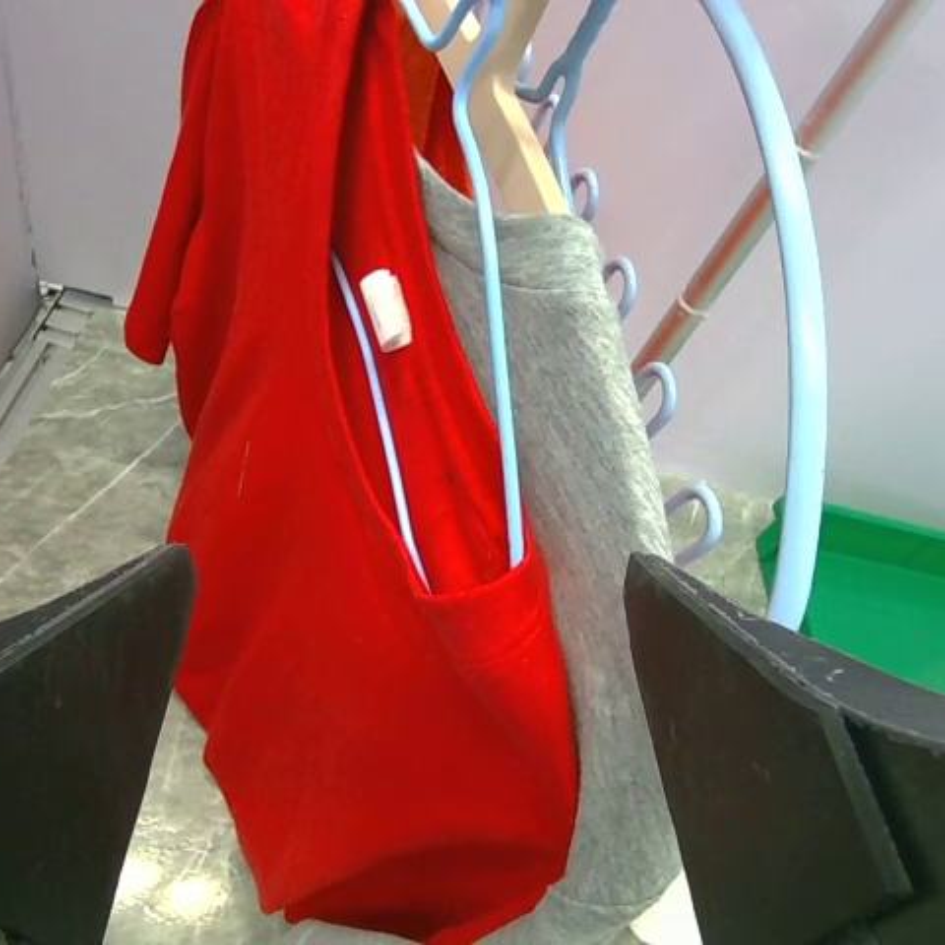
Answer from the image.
Sliding the t-shirt seen at (390, 756) over to the grey garment seen at (591, 487) would move it in the image in this vertical direction: up.
Measured against the t-shirt seen at (390, 756), the grey garment seen at (591, 487) falls to the right in the image.
